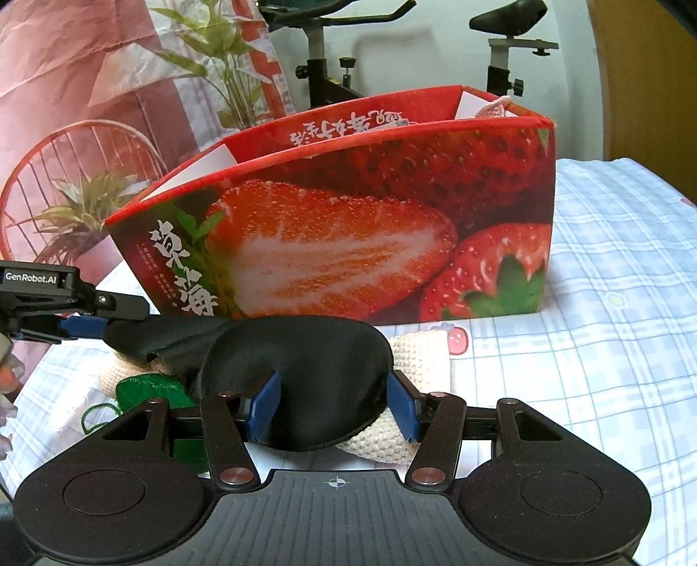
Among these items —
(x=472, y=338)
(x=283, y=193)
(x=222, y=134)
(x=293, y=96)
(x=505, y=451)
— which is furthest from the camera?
(x=293, y=96)

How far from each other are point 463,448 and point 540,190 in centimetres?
13.5

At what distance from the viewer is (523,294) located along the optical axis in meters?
0.182

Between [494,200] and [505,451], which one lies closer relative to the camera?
[505,451]

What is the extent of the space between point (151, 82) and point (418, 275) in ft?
2.432

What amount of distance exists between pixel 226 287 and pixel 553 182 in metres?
0.217

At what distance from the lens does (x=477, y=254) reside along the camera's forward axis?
170mm

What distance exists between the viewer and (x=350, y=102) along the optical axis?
1.026 feet

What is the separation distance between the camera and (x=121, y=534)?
34 millimetres

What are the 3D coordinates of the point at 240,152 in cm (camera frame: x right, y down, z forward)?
(-11.9, -19.4, 37.1)

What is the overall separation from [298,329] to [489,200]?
11.8 cm

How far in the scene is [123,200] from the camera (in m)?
0.546

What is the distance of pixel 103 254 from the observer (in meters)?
0.530

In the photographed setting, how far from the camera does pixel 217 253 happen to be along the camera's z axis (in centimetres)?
20.3

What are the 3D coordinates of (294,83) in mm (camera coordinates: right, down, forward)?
(-143, -800, 977)

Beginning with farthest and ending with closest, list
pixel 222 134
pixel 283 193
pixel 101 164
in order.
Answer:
pixel 222 134
pixel 101 164
pixel 283 193

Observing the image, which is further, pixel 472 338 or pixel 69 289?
pixel 472 338

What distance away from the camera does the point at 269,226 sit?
183 millimetres

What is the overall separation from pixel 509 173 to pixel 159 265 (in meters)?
0.238

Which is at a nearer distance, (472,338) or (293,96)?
(472,338)

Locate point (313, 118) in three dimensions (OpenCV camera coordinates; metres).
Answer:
(-0.024, -0.215, 0.332)

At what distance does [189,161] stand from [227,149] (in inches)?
3.14

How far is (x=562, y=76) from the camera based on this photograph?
0.694 meters
